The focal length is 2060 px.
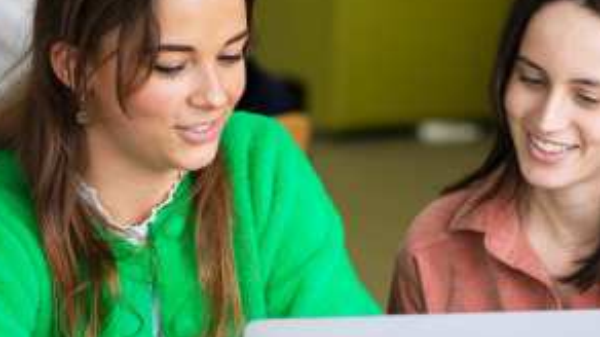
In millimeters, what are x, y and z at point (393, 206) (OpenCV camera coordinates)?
(299, 122, 6594)

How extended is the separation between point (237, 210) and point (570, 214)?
48 cm

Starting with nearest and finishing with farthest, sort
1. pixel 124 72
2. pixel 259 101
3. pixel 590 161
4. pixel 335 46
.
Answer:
pixel 124 72 → pixel 590 161 → pixel 259 101 → pixel 335 46

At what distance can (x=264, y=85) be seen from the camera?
4.00 meters

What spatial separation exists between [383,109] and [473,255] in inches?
218

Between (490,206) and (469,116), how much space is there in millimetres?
5784

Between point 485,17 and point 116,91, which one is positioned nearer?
point 116,91

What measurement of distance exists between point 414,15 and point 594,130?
579 cm

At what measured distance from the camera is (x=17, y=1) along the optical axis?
4.02m

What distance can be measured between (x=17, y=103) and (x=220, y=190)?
0.21 m

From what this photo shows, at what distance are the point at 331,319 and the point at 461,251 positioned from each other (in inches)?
37.7

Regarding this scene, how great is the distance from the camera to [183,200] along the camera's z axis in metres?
1.99

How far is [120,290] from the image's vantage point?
1952 millimetres

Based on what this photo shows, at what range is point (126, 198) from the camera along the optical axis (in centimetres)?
197

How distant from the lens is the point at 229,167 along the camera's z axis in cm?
204

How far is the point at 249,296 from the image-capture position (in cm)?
201

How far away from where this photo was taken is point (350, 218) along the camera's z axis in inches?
251

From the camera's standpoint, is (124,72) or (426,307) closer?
(124,72)

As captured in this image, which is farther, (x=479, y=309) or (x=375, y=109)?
(x=375, y=109)

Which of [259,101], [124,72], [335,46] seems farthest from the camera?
[335,46]

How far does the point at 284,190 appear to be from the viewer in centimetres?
205

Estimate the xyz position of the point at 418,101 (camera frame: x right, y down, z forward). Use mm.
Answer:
(459, -259, 8001)

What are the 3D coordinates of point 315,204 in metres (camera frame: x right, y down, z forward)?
(0.02, 0.04, 2.07)
